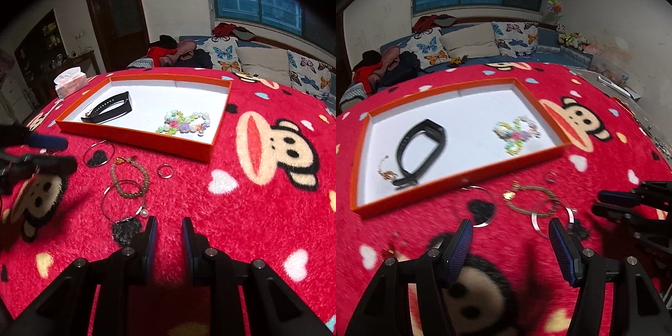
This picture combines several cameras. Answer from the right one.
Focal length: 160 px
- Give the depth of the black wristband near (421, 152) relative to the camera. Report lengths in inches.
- 7.9 in
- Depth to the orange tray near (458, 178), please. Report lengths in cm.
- 16.3 cm
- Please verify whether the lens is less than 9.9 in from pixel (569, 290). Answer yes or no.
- Yes
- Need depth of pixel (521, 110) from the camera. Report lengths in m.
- 0.273 m
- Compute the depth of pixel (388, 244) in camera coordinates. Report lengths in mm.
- 129 mm
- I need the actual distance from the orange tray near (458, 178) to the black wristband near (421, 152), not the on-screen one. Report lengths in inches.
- 3.3 in
